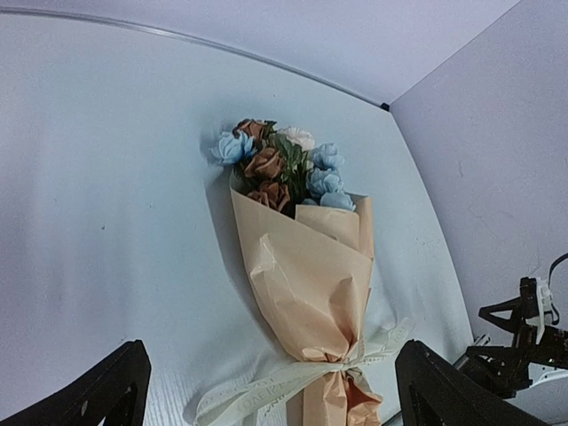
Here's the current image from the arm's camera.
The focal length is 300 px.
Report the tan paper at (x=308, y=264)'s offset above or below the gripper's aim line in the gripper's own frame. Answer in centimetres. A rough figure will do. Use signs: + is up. -10
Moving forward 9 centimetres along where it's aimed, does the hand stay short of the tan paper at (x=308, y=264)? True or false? True.
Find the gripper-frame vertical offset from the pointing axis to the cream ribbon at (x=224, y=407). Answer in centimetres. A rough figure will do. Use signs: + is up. -22
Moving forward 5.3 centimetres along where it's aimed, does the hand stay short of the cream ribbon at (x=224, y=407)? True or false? True.
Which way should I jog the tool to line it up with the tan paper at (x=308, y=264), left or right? right
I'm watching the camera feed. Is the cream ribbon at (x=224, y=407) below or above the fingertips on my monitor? Below.
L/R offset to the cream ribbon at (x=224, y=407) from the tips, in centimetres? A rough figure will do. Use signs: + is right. -6
